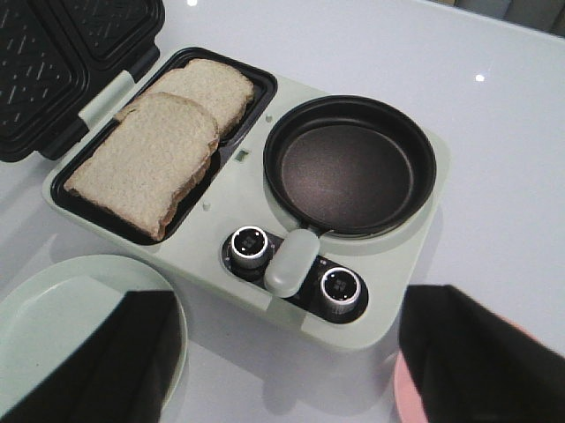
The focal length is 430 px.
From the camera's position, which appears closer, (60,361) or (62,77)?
(60,361)

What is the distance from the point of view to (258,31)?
64.4 cm

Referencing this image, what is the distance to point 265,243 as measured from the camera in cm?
36.5

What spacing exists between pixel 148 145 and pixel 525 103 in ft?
1.568

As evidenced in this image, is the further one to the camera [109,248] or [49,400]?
[109,248]

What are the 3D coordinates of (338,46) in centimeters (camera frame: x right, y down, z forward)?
(8.4, -22.4, 62.8)

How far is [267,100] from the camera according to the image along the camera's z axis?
0.488m

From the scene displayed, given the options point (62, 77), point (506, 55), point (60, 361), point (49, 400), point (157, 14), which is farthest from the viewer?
point (506, 55)

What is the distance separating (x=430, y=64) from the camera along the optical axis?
609 millimetres

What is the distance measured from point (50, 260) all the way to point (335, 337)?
0.975 feet

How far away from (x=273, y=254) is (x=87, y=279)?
189 mm

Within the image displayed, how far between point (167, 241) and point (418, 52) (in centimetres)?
45.2

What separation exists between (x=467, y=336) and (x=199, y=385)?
0.343 meters

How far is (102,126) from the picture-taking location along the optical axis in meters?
0.463

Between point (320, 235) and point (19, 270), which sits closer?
point (320, 235)

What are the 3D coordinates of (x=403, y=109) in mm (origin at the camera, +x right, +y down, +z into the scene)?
(160, -118, 562)

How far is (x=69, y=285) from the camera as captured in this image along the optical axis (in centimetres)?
42.3

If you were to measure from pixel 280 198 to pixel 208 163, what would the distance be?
79mm

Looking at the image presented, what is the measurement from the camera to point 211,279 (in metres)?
0.372

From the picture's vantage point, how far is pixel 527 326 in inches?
16.11

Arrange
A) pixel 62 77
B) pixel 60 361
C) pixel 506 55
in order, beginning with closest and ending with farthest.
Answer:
pixel 60 361
pixel 62 77
pixel 506 55

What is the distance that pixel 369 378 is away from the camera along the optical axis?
15.24 inches

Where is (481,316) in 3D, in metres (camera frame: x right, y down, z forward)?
(0.040, 0.023, 0.087)
